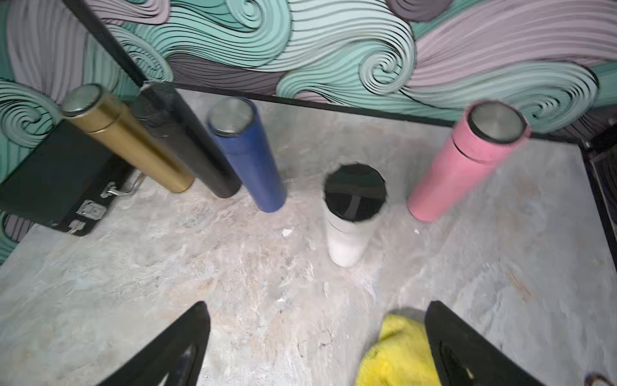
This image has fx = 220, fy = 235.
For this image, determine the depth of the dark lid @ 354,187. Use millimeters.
208 millimeters
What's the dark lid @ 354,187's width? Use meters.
0.06 meters
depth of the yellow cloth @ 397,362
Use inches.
12 inches
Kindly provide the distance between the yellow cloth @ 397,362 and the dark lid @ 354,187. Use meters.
0.25 meters
